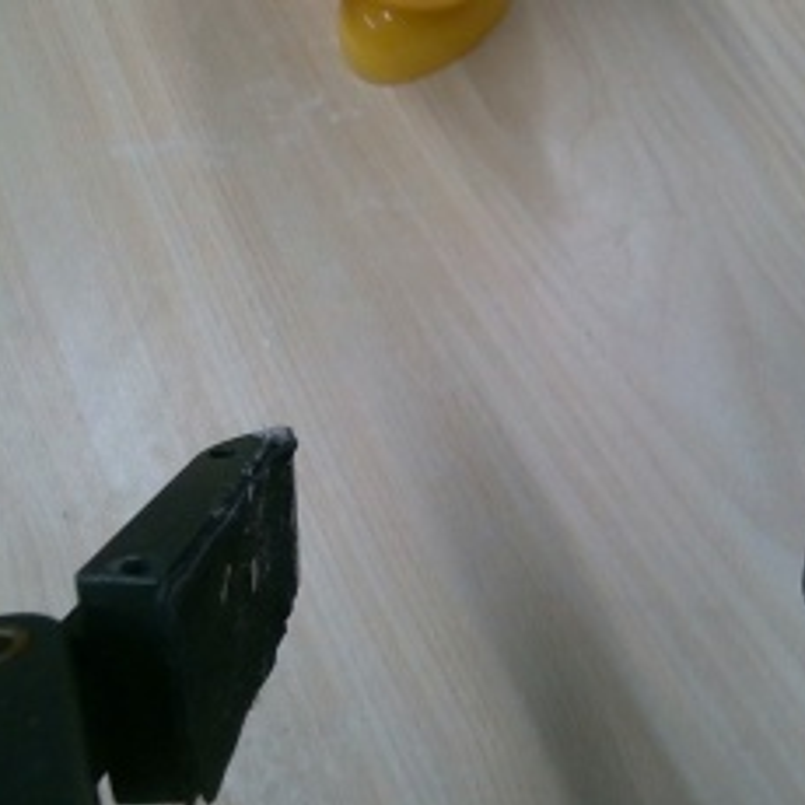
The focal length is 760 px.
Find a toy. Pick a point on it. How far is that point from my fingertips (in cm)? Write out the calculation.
Where the fingertips would meet: at (538, 463), depth ≈ 11.2 cm
Toy: at (418, 40), depth ≈ 19.3 cm
Forward = object depth - fingertip depth = 19.3 - 11.2 = 8.1 cm
Right of the fingertips ≈ -2.4 cm
Down from the fingertips ≈ -10.3 cm
Total distance = √(forward² + right² + down²) = √(8.1² + (-2.4)² + (-10.3)²) = 13.3 cm
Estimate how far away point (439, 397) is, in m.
0.180
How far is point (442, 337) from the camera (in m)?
0.183
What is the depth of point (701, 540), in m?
0.171
